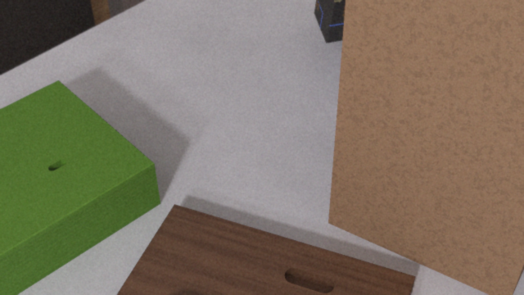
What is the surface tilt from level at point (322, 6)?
about 90°

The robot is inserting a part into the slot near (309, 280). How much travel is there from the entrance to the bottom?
about 0.5 cm

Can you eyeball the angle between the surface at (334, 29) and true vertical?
about 14°

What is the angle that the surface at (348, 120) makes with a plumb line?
about 0°

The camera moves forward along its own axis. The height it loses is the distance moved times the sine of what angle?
about 44°

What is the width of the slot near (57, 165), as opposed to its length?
about 0.4 cm

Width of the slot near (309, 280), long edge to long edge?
about 0.8 cm

